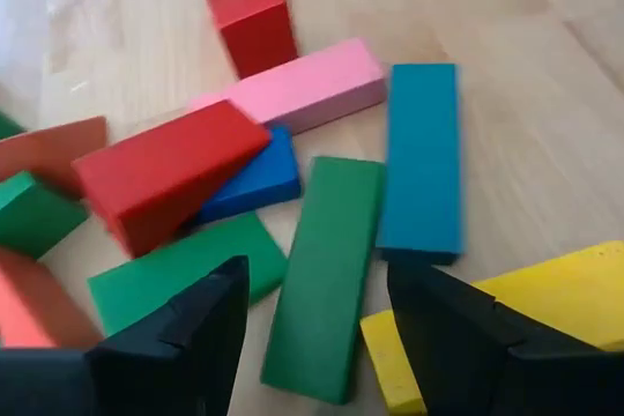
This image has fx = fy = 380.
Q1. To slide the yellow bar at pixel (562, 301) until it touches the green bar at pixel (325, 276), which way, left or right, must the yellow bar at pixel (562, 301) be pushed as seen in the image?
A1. left

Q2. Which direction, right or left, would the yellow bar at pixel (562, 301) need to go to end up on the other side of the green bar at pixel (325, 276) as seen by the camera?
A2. left

